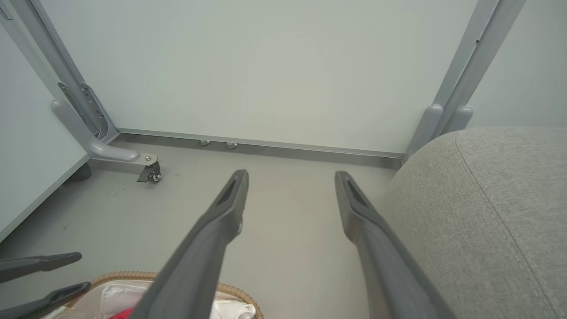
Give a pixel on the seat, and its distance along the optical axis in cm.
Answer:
(487, 200), 20.0 cm

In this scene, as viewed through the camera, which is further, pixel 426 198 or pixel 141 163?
pixel 141 163

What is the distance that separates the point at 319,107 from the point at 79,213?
0.71 m

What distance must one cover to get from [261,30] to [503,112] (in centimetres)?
59.0

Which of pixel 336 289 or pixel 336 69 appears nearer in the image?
pixel 336 289

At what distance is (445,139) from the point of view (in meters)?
0.29

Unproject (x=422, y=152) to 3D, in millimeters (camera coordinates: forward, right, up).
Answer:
(314, 203, 10)

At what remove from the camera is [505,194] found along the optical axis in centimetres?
19.4

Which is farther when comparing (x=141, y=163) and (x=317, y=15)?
(x=141, y=163)

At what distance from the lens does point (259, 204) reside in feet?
1.93

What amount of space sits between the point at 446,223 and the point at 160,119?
2.424 ft

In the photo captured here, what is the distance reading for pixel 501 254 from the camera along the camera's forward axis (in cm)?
16.9

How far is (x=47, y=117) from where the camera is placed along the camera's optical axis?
19.84 inches

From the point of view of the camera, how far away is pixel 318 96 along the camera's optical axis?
541mm

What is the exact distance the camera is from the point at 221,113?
0.62 meters

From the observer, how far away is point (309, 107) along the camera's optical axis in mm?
565

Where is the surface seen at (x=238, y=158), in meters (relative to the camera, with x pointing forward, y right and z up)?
(0.722, -0.147, -0.001)

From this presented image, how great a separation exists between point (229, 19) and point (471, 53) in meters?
0.51
